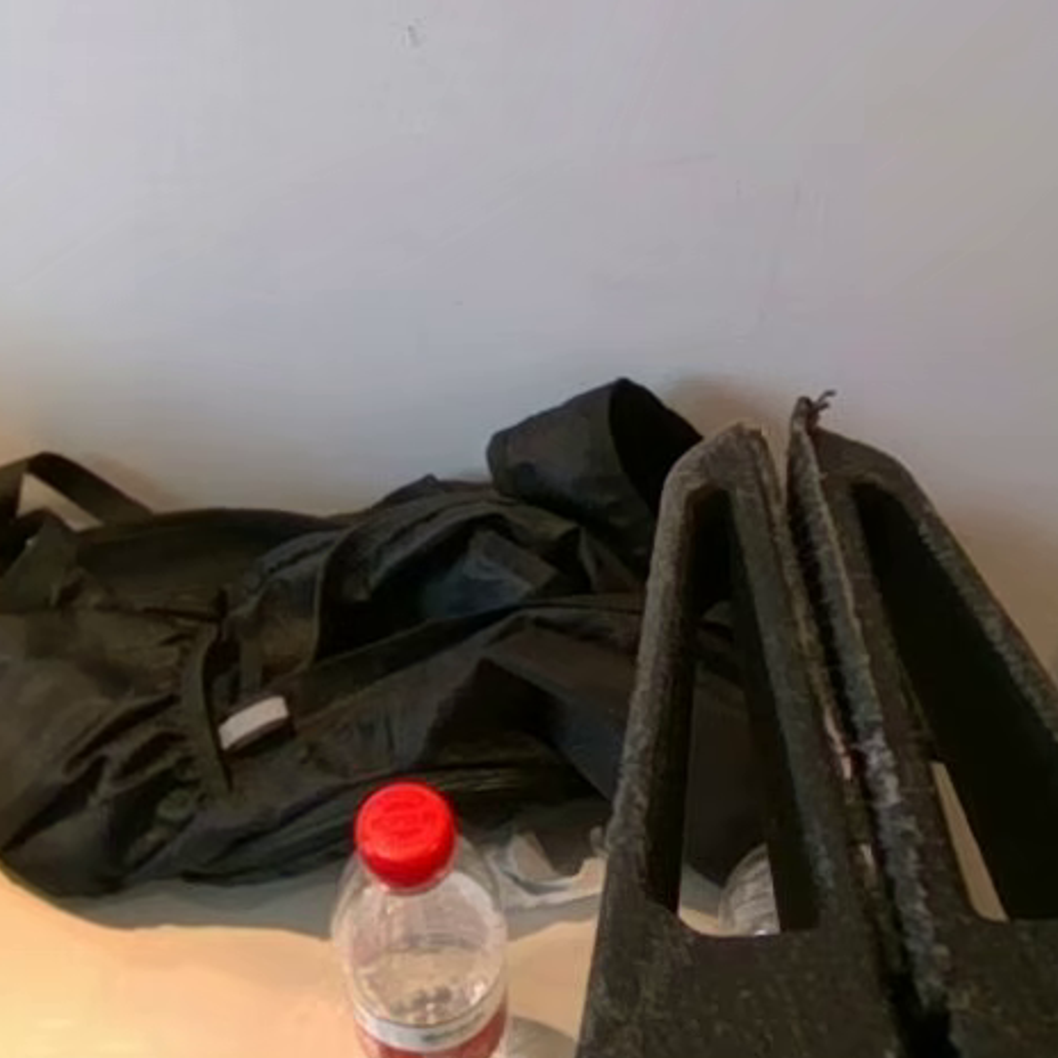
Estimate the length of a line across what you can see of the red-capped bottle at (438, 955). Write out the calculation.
Actual size ≈ 5.5 cm
Opposite edges: (343, 959), (503, 953)
Size in the image = √((503 - 343)² + (959 - 953)²) = 160 px
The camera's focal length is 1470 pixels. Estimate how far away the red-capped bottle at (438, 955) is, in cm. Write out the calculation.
Distance from the camera = focal length · actual size / size in the image = 1470 · 5.5 / 160 = 50.5 cm
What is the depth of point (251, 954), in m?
0.658
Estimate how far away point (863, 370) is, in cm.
70.6
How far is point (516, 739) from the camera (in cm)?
61.7
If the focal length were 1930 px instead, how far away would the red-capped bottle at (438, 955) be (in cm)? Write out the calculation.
Distance from the camera = focal length · actual size / size in the image = 1930 · 5.5 / 160 = 66.3 cm
